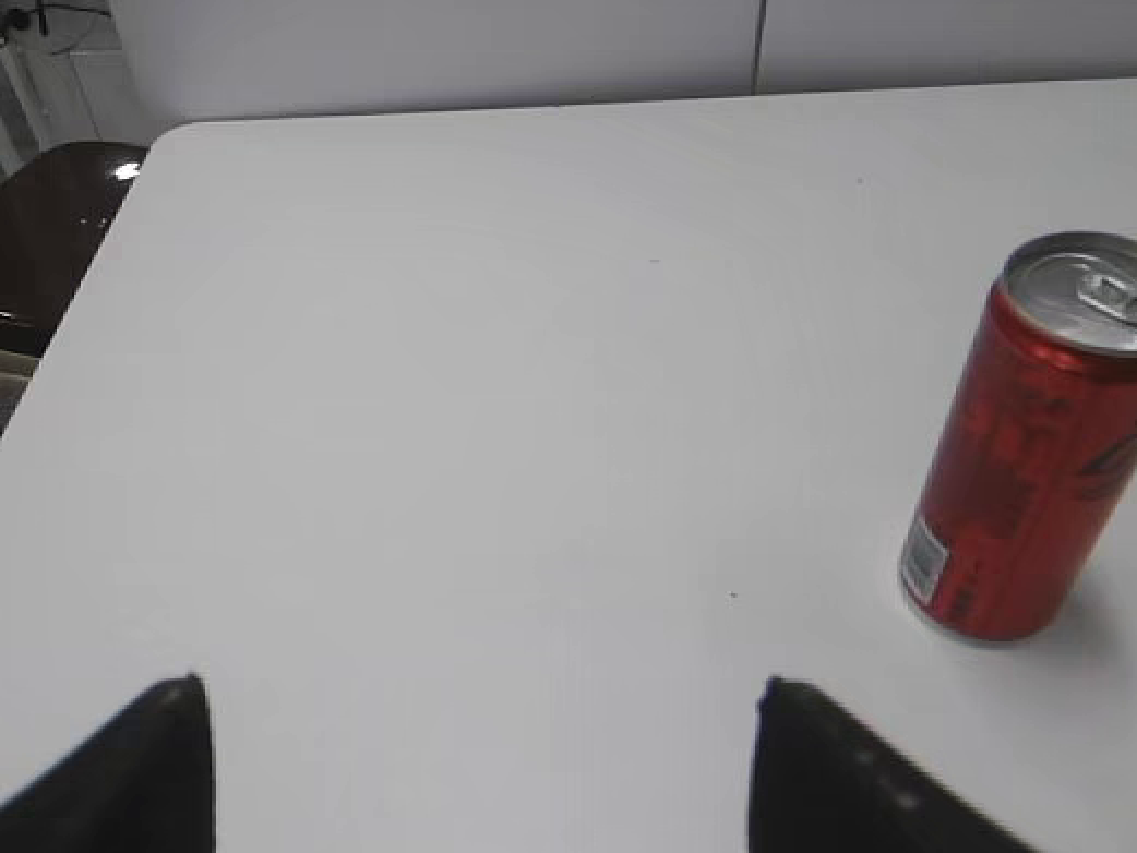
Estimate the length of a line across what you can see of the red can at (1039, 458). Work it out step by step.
Actual size ~ 14.1 cm
Edge pixels: (979, 639), (1114, 233)
Size in pixels = sqrt((1114 - 979)**2 + (639 - 233)**2) = 428 px
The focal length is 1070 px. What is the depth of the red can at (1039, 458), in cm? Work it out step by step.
Distance from the camera = focal length * actual size / size in pixels = 1070 * 14.1 / 428 = 35.2 cm
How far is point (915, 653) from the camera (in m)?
0.381
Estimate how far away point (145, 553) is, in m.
0.437
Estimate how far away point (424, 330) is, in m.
0.523
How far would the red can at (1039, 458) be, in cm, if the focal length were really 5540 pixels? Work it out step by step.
Distance from the camera = focal length * actual size / size in pixels = 5540 * 14.1 / 428 = 182.5 cm
